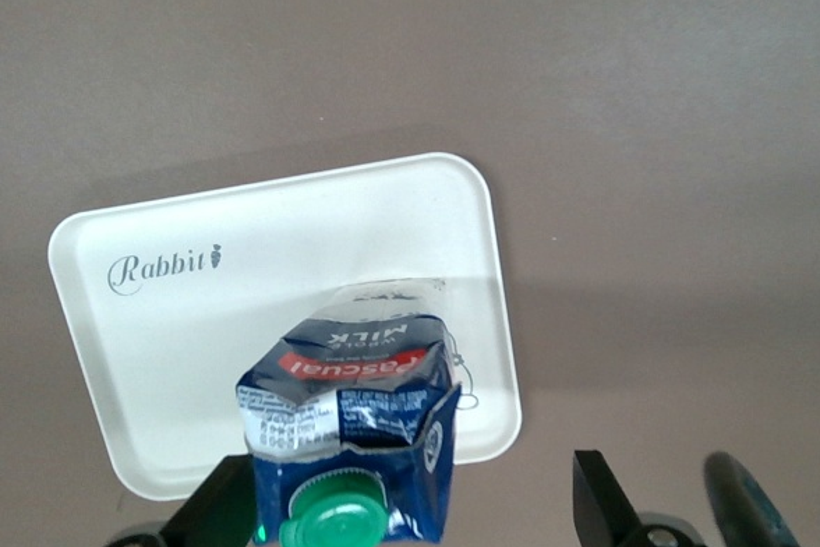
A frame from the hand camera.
the tray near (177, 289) forward distance from tips along the gripper's axis: 21.5 cm.
fingertip aim correction toward the tray: Left by 17.6 cm and up by 1.8 cm.
end effector lateral offset to the green cap: Left by 2.4 cm.
the green cap distance from lens: 16.7 cm.
